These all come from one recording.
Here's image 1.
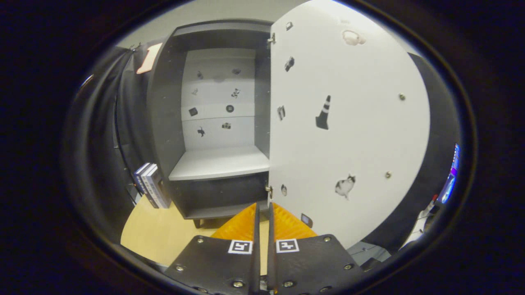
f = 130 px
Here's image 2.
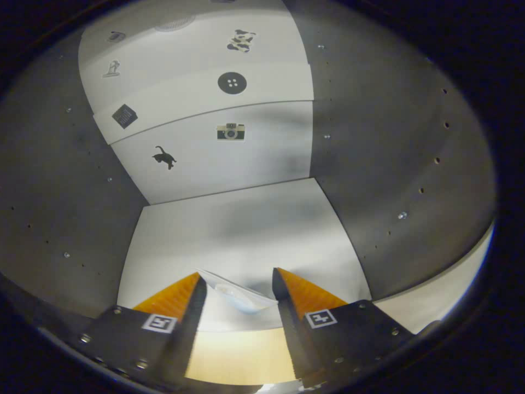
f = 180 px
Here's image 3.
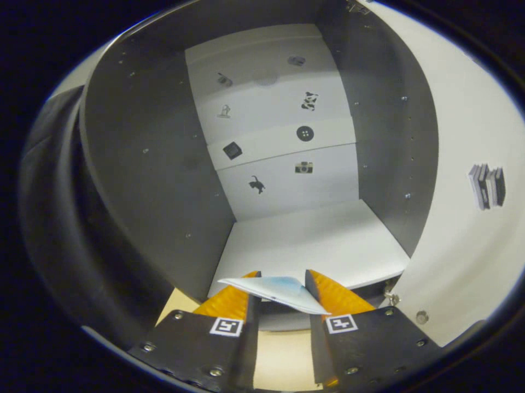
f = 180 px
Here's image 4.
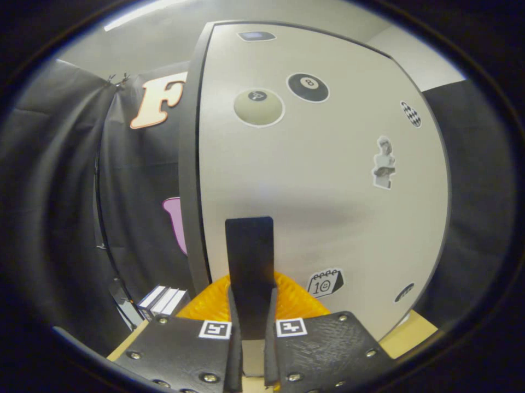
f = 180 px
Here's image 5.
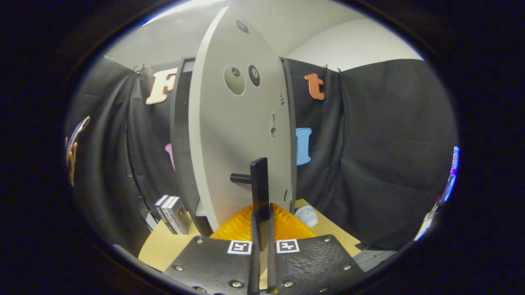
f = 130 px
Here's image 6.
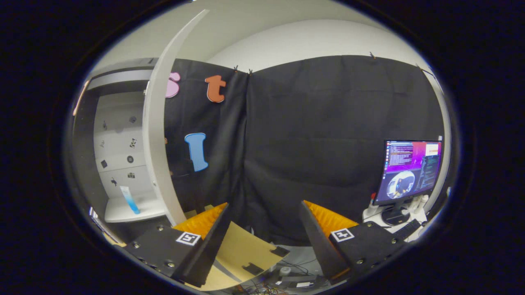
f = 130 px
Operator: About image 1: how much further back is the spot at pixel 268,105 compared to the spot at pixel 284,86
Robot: approx. 18 cm
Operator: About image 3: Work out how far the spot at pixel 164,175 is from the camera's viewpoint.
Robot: approx. 25 cm
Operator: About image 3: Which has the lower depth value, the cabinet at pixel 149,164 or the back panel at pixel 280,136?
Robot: the cabinet
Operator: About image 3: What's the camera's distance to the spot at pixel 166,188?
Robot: approx. 25 cm
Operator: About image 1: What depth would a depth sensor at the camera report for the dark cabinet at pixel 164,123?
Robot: approx. 33 cm
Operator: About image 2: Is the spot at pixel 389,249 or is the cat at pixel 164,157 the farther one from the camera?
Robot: the cat at pixel 164,157
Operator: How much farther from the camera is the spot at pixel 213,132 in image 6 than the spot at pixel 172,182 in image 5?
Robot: 61 cm
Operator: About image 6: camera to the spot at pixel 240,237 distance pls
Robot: approx. 60 cm
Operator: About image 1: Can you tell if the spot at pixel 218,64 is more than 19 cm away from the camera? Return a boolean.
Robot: true
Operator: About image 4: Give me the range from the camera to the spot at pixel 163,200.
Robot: approx. 38 cm
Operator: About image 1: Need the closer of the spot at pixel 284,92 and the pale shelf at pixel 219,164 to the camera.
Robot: the spot at pixel 284,92
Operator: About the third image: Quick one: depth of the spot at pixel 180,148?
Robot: approx. 30 cm
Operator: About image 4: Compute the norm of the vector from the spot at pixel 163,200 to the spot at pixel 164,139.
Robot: approx. 17 cm
